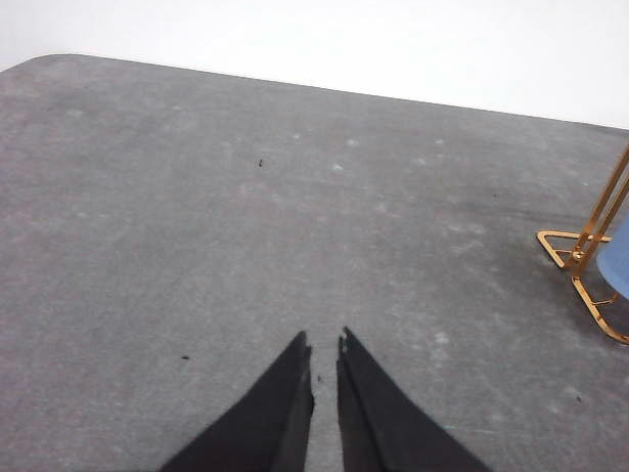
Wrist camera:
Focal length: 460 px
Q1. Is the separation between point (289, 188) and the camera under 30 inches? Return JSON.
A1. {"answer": true}

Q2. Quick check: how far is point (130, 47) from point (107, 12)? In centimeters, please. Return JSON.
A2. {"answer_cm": 5.1}

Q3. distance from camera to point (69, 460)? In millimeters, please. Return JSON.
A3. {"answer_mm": 200}

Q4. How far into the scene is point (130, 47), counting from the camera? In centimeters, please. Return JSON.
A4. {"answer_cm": 68.7}

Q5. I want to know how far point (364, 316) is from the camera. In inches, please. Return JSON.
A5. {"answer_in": 11.7}

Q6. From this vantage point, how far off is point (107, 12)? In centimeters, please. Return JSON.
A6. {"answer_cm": 66.2}

